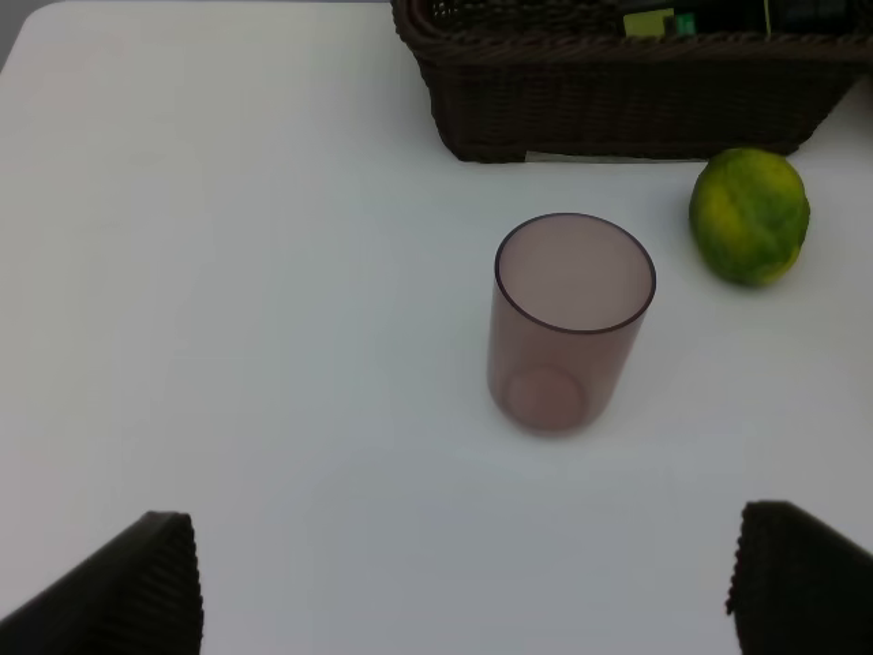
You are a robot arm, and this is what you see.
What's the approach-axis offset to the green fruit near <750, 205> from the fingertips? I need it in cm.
31.8
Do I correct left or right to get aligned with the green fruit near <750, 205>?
right
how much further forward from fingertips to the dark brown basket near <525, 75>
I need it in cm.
37.6
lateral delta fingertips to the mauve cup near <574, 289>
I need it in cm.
5.7 right
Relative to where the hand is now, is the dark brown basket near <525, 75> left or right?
right
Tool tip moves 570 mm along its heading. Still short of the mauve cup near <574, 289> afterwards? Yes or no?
No.
